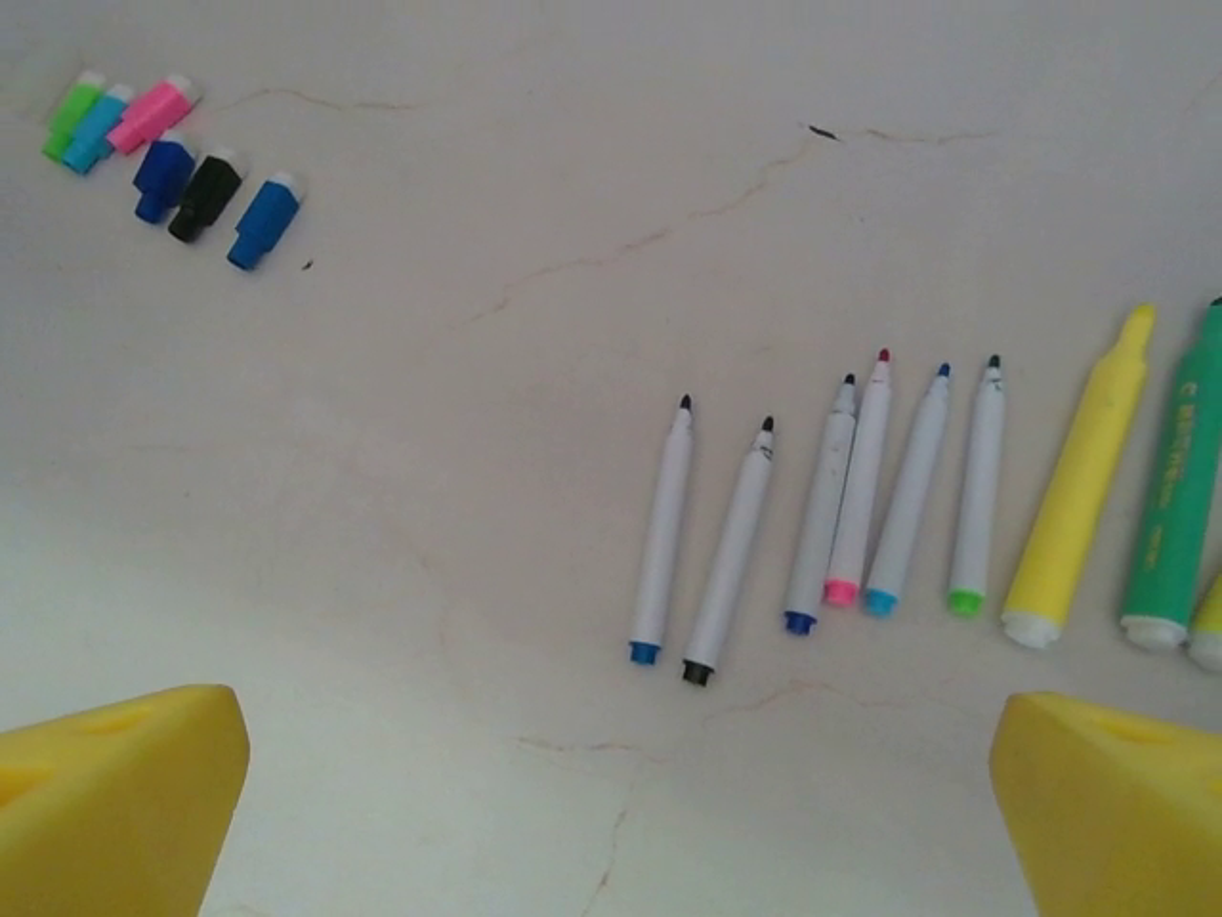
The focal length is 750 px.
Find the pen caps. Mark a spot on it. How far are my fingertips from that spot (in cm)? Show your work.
Where the fingertips would meet: at (618, 727), depth ≈ 9.4 cm
Pen caps: at (161, 176), depth ≈ 29.4 cm
Ahead = object depth - fingertip depth = 29.4 - 9.4 = 20.0 cm
Right of the fingertips ≈ -17.8 cm
Down from the fingertips ≈ -14.5 cm
Distance = √(ahead² + right² + down²) = √(20.0² + (-17.8)² + (-14.5)²) = 30.4 cm
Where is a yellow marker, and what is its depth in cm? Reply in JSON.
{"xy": [1083, 476], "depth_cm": 22.3}
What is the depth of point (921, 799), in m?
0.205
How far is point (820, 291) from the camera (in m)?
0.266
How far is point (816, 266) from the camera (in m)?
0.270
